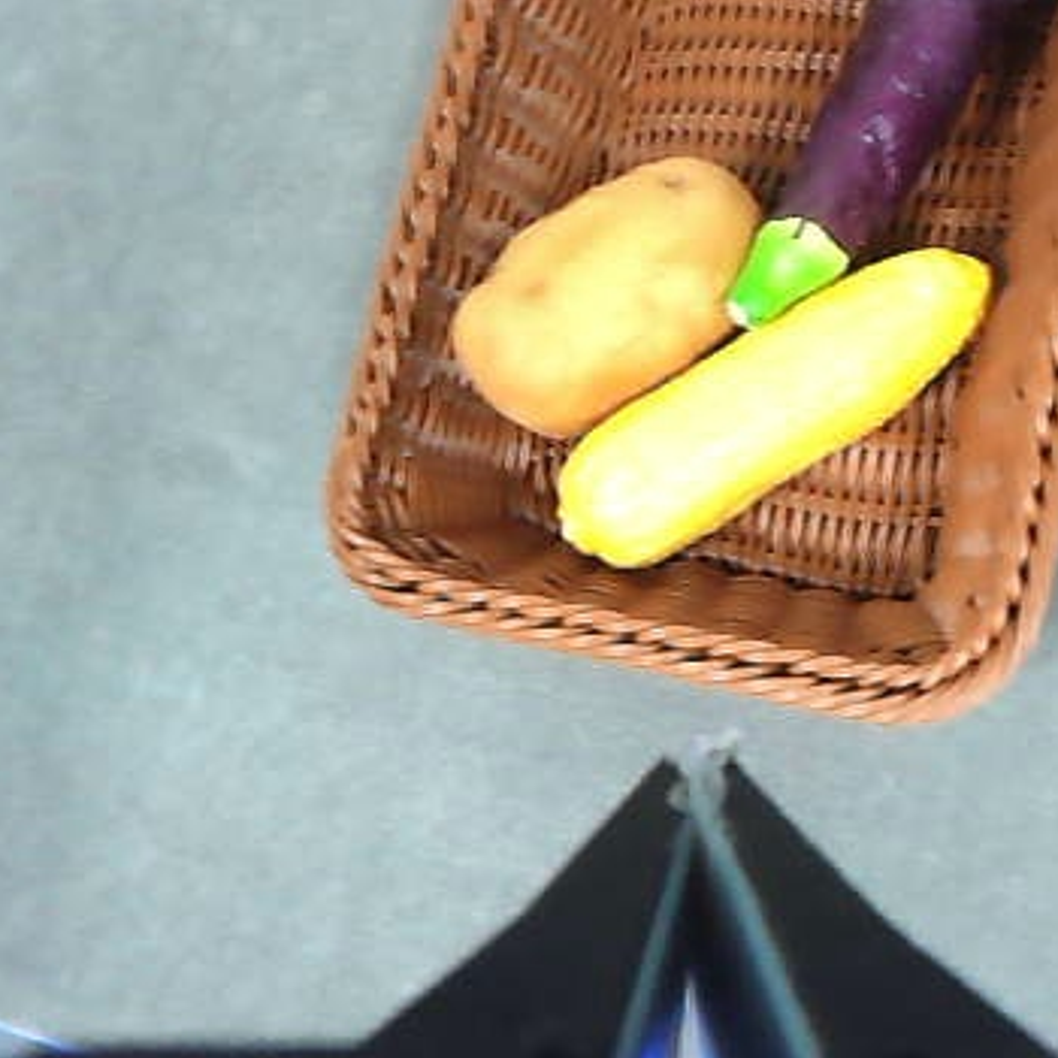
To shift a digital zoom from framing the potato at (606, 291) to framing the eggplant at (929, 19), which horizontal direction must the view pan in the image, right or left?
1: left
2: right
2
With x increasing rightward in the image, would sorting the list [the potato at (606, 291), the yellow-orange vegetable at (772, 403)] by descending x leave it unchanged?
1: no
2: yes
1
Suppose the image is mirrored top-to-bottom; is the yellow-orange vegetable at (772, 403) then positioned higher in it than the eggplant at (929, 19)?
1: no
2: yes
2
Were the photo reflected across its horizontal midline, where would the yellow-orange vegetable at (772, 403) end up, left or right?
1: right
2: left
1
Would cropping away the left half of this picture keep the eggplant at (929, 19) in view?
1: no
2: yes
2
